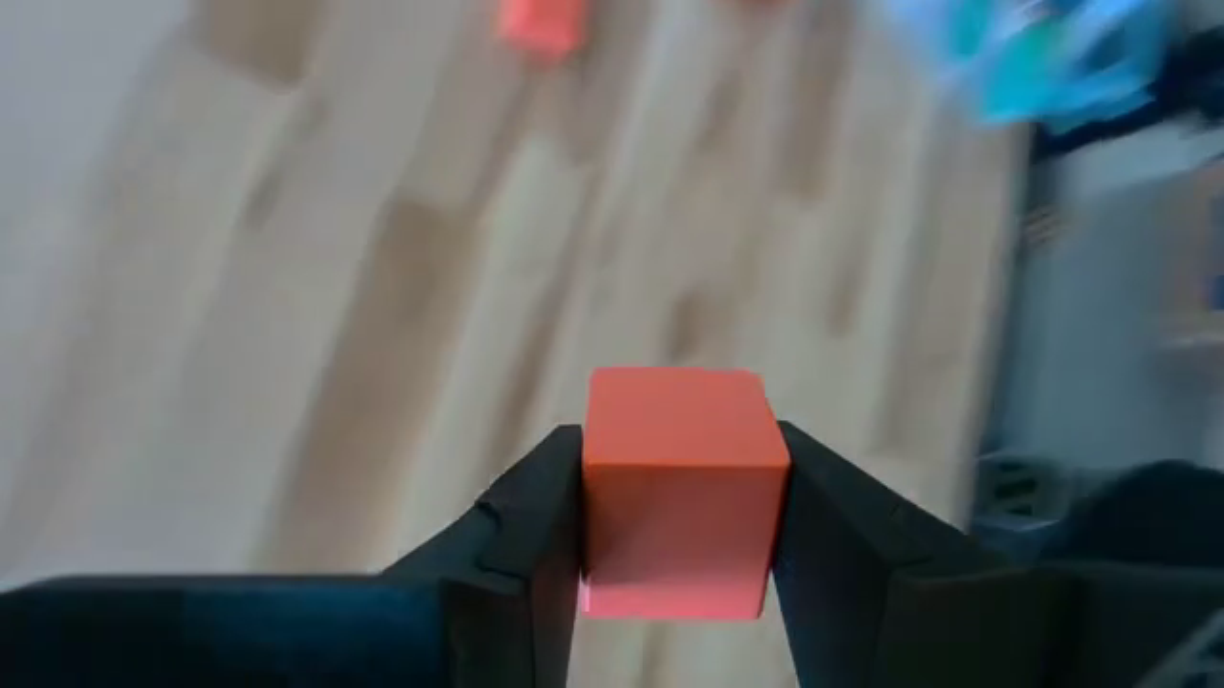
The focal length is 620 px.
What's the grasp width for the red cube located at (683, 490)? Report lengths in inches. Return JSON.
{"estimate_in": 1.1}
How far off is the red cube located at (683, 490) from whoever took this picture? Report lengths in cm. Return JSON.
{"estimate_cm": 8.7}
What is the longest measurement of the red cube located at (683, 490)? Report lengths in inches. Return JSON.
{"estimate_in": 1.6}
